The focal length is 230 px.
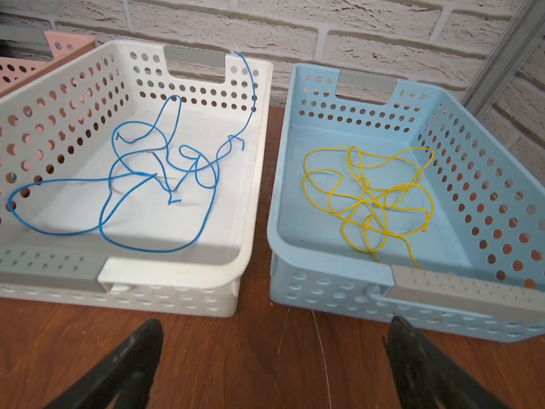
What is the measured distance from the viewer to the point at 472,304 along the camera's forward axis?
0.111m

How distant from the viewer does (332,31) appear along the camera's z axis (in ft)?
1.150

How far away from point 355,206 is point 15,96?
12.23 inches

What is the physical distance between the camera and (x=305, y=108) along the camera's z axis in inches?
13.18

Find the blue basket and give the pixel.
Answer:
(331, 279)

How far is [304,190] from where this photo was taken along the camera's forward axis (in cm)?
25.0

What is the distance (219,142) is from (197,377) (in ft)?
0.758

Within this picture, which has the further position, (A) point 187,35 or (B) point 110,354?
(A) point 187,35

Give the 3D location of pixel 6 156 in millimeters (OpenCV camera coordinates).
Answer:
(-203, -34, 177)

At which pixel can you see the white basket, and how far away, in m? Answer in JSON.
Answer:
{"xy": [172, 272], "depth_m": 0.103}

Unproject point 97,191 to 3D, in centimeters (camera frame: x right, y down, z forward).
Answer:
(-16.9, -1.2, 22.4)

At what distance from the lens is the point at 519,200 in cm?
19.7

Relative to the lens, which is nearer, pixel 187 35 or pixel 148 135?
pixel 148 135

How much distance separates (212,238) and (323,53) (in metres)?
0.335

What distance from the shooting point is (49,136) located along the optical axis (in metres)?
0.209

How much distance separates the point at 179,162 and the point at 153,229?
0.088 meters

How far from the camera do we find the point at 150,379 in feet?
0.265

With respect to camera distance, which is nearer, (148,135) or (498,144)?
(498,144)

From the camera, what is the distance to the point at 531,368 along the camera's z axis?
169 millimetres
